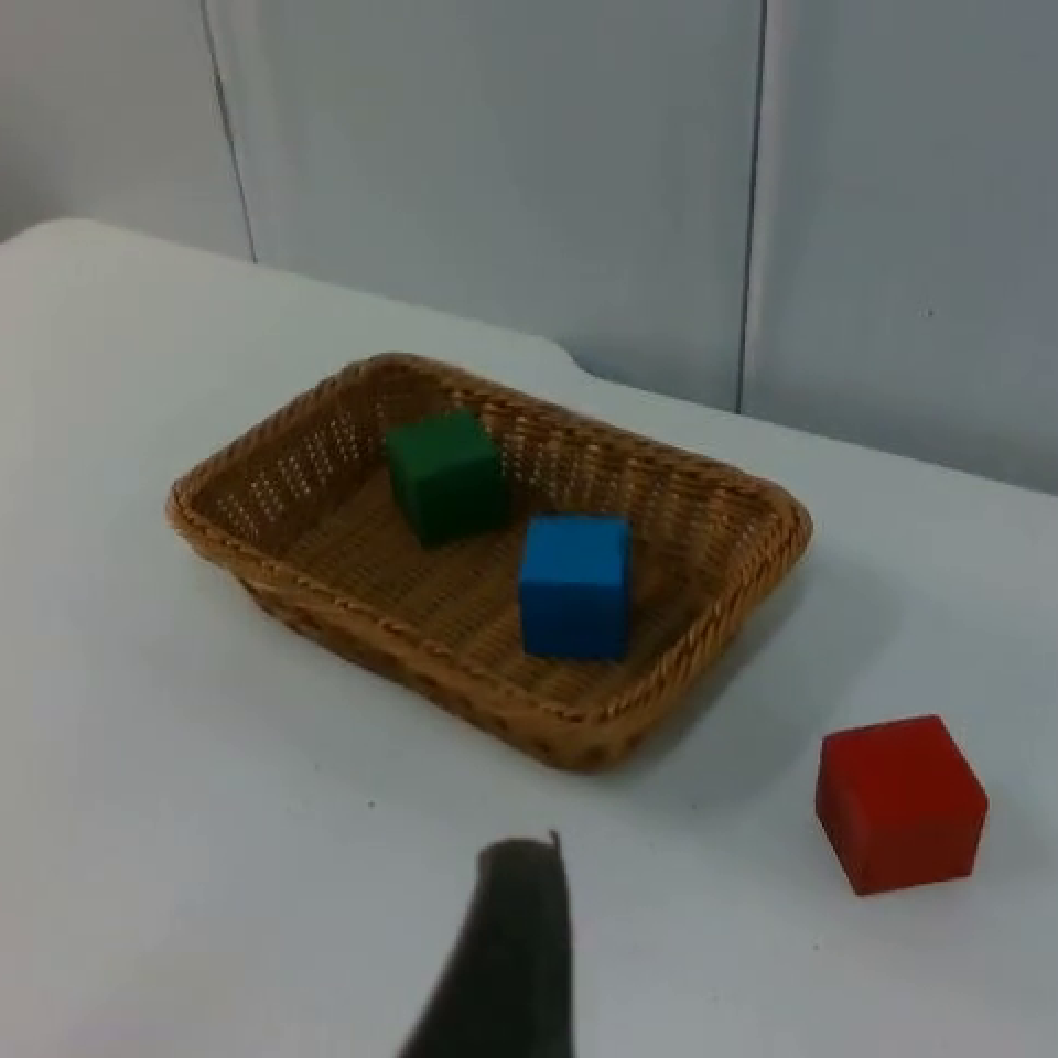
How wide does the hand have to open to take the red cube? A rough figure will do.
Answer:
Roughly 7 centimeters
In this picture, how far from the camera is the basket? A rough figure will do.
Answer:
Roughly 60 centimeters
